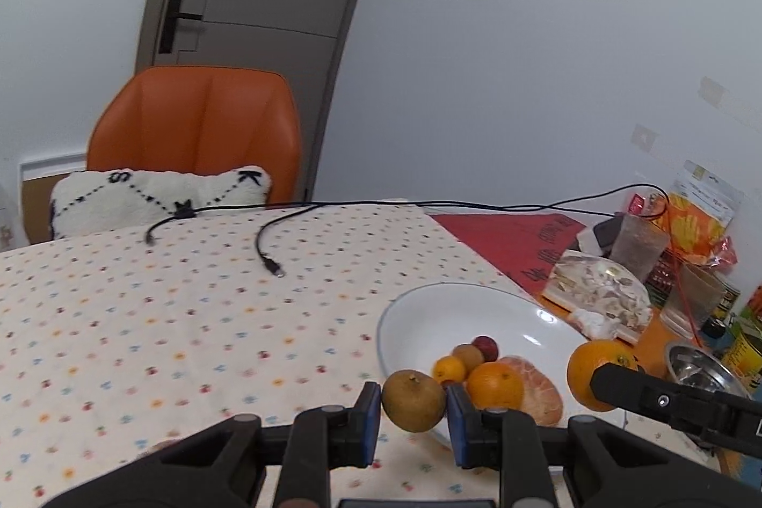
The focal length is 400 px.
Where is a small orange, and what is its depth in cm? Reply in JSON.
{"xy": [493, 383], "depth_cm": 27.0}
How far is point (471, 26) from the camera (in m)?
1.002
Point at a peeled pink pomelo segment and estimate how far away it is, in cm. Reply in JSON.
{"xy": [543, 403], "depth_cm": 29.0}
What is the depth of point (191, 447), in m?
0.079
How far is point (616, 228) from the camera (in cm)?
63.0
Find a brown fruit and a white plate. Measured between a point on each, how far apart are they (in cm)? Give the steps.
Brown fruit: pixel (412, 398), depth ≈ 14.2 cm
White plate: pixel (436, 318), depth ≈ 34.5 cm
Difference across the image ≈ 2.6 cm
Depth difference = 34.5 − 14.2 = 20.3 cm
Distance = √(difference across the image² + depth difference²) = √(2.6² + 20.3²) = 20.5 cm
